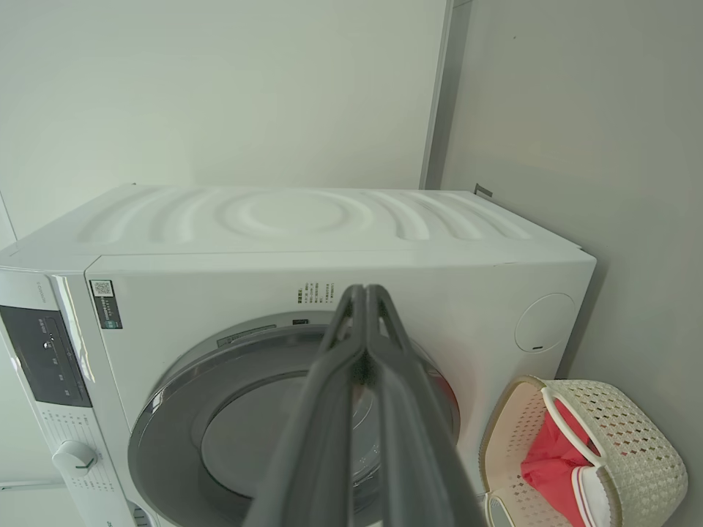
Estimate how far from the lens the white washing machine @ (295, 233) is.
553 millimeters

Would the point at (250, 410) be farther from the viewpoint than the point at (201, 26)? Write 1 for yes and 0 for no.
0

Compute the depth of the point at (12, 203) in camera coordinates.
893 millimeters

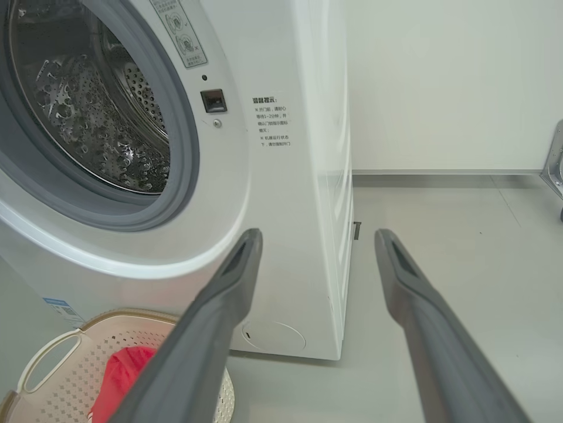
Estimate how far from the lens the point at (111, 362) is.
487 millimeters

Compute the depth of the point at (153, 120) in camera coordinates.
764 millimeters

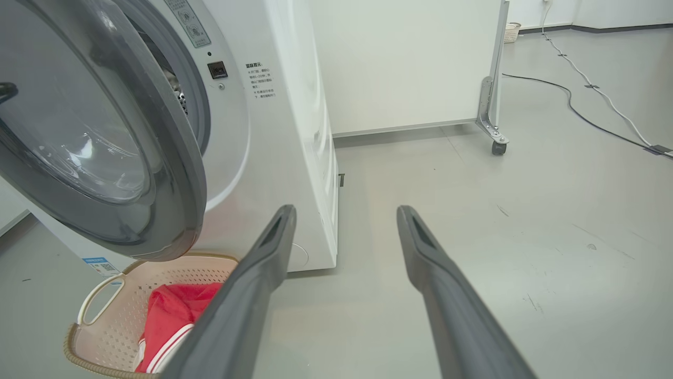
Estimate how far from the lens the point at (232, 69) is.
346 millimeters

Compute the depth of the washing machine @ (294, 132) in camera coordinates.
385 millimeters

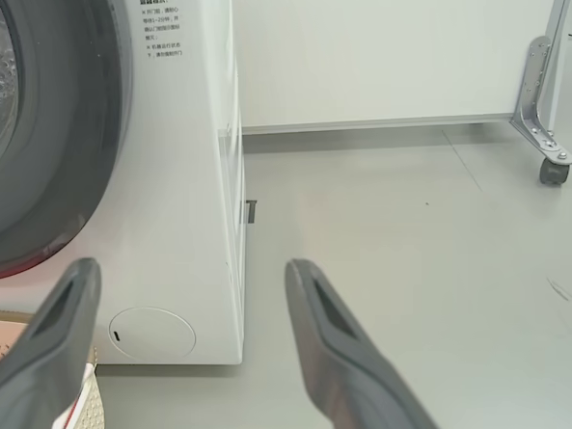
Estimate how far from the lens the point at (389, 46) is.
997 millimeters

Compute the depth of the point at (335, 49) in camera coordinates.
993 millimeters

